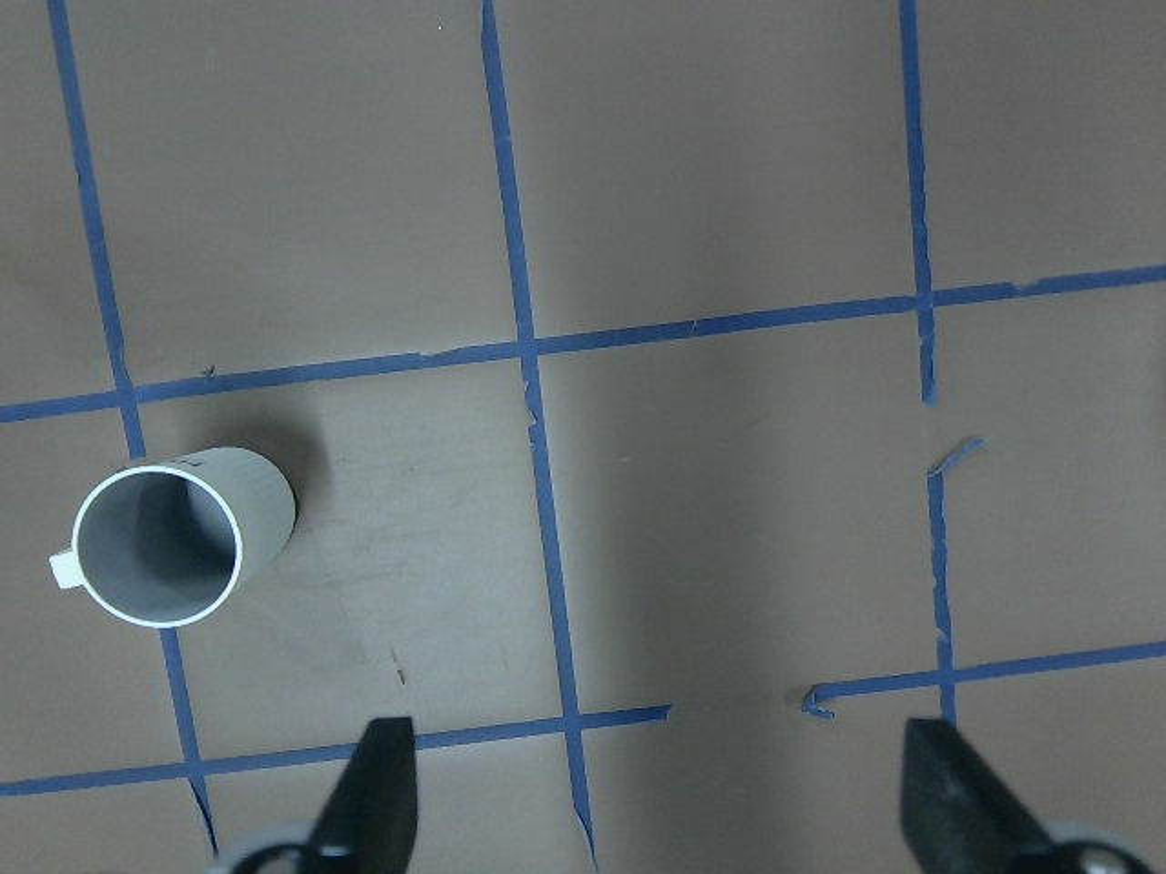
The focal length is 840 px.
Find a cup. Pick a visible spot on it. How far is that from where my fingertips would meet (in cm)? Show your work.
Where the fingertips would meet: at (653, 743), depth ≈ 16.0 cm
Cup: at (172, 532), depth ≈ 50.7 cm
Forward = object depth − fingertip depth = 50.7 − 16.0 = 34.7 cm
Right of the fingertips ≈ -26.2 cm
Down from the fingertips ≈ -0.2 cm
Straight-line distance = √(forward² + right² + down²) = √(34.7² + (-26.2)² + (-0.2)²) = 43.5 cm
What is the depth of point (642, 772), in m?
0.543
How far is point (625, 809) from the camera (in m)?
0.546
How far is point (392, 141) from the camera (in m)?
0.489
